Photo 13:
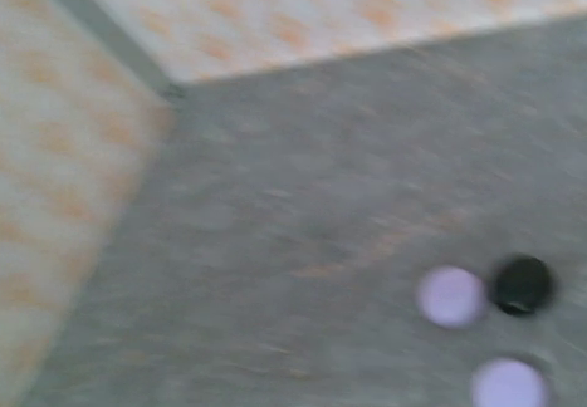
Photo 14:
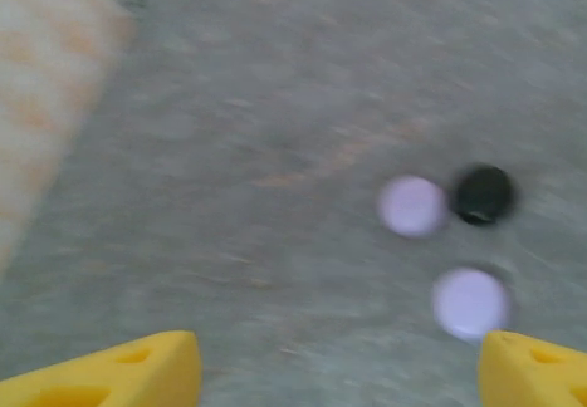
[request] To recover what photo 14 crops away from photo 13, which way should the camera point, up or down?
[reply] up
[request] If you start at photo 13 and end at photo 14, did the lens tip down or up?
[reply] down
